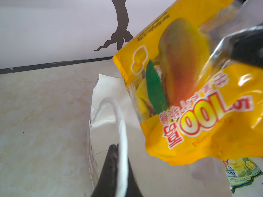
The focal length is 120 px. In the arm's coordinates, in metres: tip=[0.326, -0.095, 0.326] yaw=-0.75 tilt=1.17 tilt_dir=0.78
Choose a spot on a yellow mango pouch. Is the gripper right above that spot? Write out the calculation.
Yellow mango pouch: at (194, 99)
Going straight down, the gripper lands at: (103, 181)
Gap right in the picture ≈ 0.074 m
Gap up in the picture ≈ 0.042 m
Picture right, in the arm's axes = (cos(yaw), sin(yaw)) = (cos(-0.75), sin(-0.75)) = (0.732, -0.682)
Picture up, in the arm's axes = (-sin(yaw), cos(yaw)) = (0.682, 0.732)
Move = gap right × picture right + gap up × picture up = 0.074 × (0.732, -0.682) + 0.042 × (0.682, 0.732) = (0.083, -0.020) m
Target = tip + move = (0.326, -0.095) + (0.083, -0.020) = (0.409, -0.115) m
Length of the move = √(0.083² + (-0.020)²) = 0.085 m
Lined up (within 0.02 m)? 0.085 ≥ 0.02, so no
